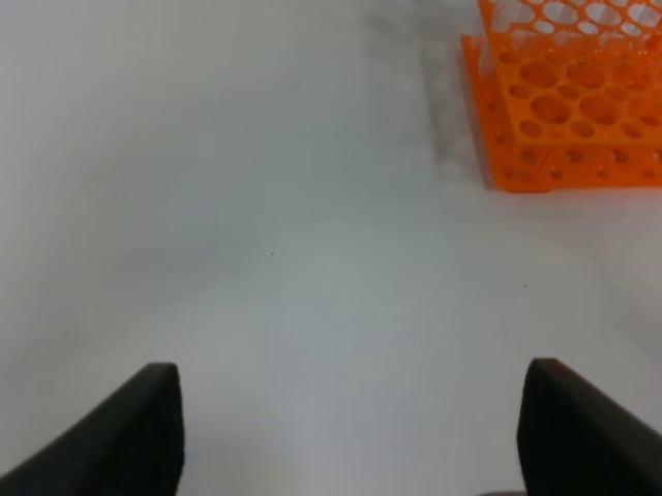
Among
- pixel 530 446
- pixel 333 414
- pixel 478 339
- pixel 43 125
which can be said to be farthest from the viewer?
pixel 43 125

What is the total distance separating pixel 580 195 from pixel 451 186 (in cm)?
9.7

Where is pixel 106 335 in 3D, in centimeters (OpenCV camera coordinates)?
(-13.5, 5.5, 38.2)

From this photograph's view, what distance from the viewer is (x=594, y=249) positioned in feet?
1.463

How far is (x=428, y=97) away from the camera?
52.0 centimetres

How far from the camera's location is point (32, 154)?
0.456 m

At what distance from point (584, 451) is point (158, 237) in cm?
36.4

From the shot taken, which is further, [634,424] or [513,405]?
[513,405]

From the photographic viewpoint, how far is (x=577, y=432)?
97mm

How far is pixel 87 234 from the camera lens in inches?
16.59

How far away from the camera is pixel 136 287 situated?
401 millimetres

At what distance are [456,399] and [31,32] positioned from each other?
0.449 metres

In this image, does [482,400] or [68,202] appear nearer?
[482,400]

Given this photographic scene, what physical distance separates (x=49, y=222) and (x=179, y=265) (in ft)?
0.309

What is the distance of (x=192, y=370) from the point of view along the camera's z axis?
373 millimetres

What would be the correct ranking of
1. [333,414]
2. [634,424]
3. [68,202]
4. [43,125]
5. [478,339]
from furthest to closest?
1. [43,125]
2. [68,202]
3. [478,339]
4. [333,414]
5. [634,424]

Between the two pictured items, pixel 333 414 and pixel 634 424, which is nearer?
pixel 634 424

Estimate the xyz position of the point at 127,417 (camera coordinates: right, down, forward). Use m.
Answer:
(-0.030, 0.026, 0.094)

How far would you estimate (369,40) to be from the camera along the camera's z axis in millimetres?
556

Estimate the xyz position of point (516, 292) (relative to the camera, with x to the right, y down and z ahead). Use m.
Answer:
(0.125, 0.033, 0.421)

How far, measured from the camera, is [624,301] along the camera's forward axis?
42.3 cm

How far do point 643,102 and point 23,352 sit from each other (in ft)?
1.469

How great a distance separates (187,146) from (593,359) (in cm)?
31.6
